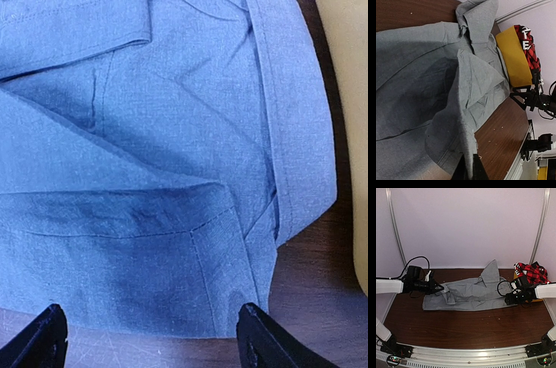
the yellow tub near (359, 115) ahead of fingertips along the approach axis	5 cm
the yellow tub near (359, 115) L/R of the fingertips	Right
